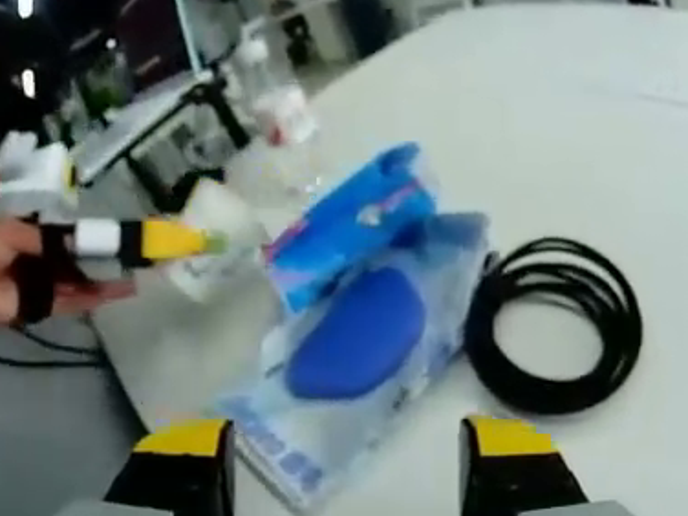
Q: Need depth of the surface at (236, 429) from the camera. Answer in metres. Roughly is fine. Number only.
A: 0.21
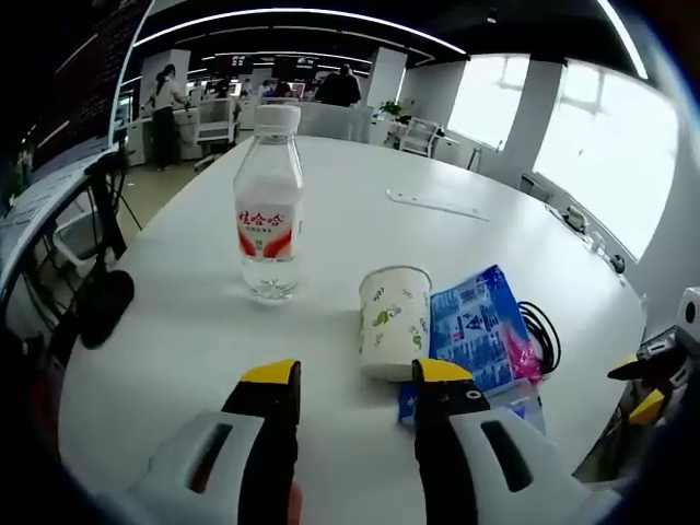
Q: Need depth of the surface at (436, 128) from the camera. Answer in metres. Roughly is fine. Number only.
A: 2.74
